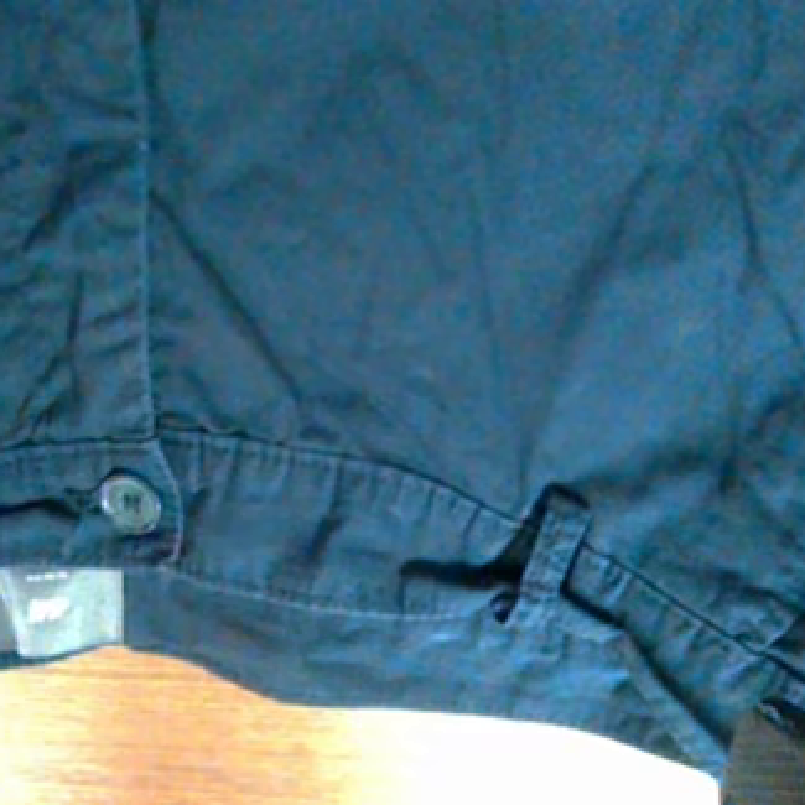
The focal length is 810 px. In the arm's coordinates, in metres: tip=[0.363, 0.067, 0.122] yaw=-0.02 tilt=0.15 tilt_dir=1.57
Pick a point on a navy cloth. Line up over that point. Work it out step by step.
Navy cloth: pixel (590, 318)
Where the gripper would land: (358, 444)
Offset right in the image ≈ 0.060 m
Offset up in the image ≈ 0.035 m
Image right, in the arm's axes = (cos(yaw), sin(yaw)) = (cos(-0.02), sin(-0.02)) = (1.000, -0.020)
Image up, in the arm's axes = (-sin(yaw), cos(yaw)) = (0.020, 1.000)
Move = offset right * image right + offset up * image up = 0.060 * (1.000, -0.020) + 0.035 * (0.020, 1.000) = (0.061, 0.034) m
Goal = tip + move = (0.363, 0.067) + (0.061, 0.034) = (0.424, 0.101) m
Distance to move = sqrt(0.061^2 + 0.034^2) = 0.070 m
Lined up to begin with (within 0.02 m)? 0.070 >= 0.02, so no
